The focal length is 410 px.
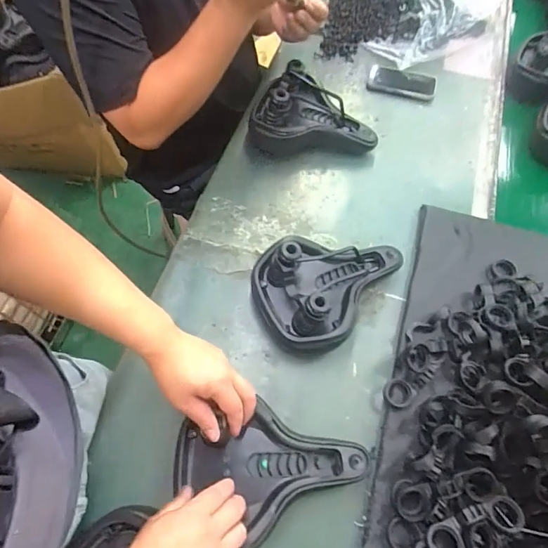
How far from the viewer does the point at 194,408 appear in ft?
1.57

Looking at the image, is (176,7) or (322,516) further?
(176,7)

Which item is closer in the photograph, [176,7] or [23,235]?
[23,235]

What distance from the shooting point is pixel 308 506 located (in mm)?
565

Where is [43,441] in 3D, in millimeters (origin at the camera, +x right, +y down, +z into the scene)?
(-206, 150, 367)

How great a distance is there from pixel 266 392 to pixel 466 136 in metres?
0.68

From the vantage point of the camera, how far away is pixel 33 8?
60.2 cm

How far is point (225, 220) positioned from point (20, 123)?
1122 mm

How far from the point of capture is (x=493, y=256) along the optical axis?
2.300ft

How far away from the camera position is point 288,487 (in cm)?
51.5

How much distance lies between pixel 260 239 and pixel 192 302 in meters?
0.17

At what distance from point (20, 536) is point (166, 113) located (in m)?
0.62

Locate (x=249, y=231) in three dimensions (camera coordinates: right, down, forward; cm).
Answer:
(-4.5, -7.9, 76.1)

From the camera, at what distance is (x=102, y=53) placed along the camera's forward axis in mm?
652

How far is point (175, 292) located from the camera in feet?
2.28

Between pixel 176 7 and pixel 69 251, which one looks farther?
pixel 176 7

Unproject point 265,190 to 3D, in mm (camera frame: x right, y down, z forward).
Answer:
(-16, -164, 798)

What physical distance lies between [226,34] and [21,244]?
44.0 centimetres

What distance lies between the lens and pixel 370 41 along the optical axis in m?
0.99

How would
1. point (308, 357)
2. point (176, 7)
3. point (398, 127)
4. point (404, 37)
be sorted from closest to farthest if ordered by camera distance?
point (308, 357) < point (176, 7) < point (398, 127) < point (404, 37)

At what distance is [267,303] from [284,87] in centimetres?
43.3

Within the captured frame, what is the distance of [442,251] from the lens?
0.73 metres

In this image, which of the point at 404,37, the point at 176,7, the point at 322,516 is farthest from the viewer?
the point at 404,37
